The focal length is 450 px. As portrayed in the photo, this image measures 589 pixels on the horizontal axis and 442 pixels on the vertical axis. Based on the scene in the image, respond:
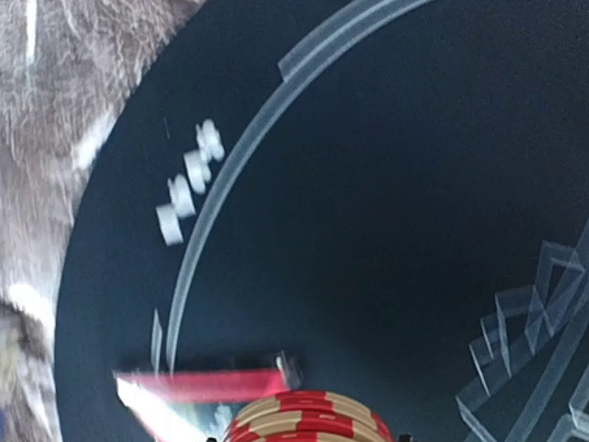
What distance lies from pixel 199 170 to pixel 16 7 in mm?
124

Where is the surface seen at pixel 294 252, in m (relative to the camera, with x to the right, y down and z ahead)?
(0.000, 0.011, 0.154)

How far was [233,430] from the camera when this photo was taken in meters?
0.084

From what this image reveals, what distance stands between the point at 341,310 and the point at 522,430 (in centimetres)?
9.3

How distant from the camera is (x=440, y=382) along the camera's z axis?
152 millimetres

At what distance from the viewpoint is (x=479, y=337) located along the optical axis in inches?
5.99

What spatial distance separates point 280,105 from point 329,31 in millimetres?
34

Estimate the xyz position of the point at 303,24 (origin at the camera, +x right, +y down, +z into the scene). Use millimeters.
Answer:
(3, -74, 156)

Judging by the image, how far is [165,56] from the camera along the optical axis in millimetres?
156

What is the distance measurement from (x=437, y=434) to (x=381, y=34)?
0.505 ft

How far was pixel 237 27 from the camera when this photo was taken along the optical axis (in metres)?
0.156

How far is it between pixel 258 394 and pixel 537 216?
0.122m

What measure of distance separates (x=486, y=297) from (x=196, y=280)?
0.106 metres

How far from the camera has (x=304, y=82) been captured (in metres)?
0.155

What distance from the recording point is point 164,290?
0.509 feet

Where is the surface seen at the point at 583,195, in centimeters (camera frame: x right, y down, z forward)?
(11.5, -1.1, 15.2)

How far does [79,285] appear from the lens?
0.156m

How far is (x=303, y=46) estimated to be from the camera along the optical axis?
0.156m
